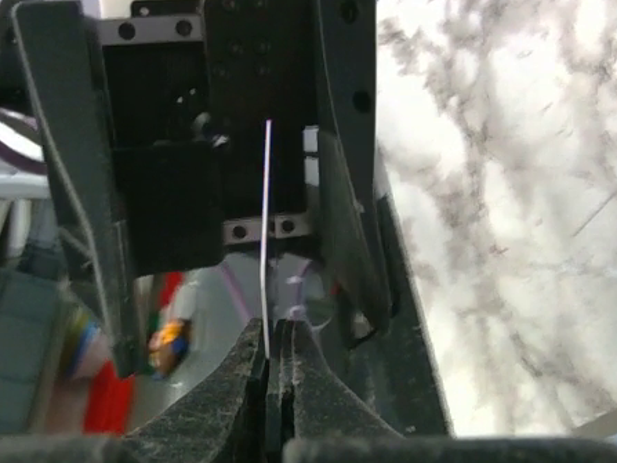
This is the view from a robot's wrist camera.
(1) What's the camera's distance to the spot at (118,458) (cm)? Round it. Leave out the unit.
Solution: 4
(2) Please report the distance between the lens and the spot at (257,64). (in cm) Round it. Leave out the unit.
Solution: 21
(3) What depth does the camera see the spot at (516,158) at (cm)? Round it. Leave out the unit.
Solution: 37
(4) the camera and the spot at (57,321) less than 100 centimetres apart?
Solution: no
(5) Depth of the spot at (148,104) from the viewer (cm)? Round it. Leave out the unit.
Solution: 21
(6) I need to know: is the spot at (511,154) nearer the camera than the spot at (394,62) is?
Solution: yes
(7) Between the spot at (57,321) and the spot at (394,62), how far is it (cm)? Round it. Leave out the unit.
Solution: 196
